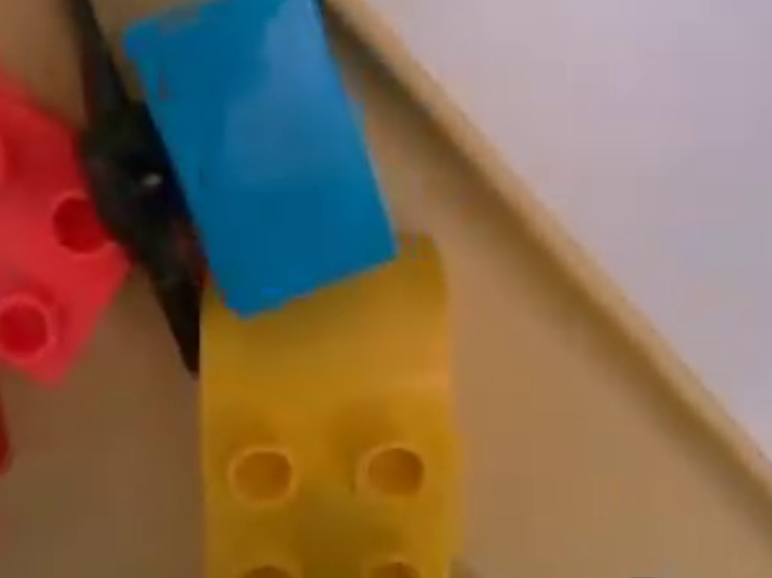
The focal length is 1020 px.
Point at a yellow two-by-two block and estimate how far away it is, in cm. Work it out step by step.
Pixel: (330, 447)
Endpoints: (202, 453), (458, 445)
Apparent size = √((458 − 202)² + (453 − 445)²) = 256 px
Physical size ≈ 3.3 cm
Depth = focal length × physical size ÷ apparent size = 1020 × 3.3 ÷ 256 = 13.1 cm
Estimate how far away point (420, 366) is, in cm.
12.8
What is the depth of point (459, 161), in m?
0.140
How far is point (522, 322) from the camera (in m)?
0.146
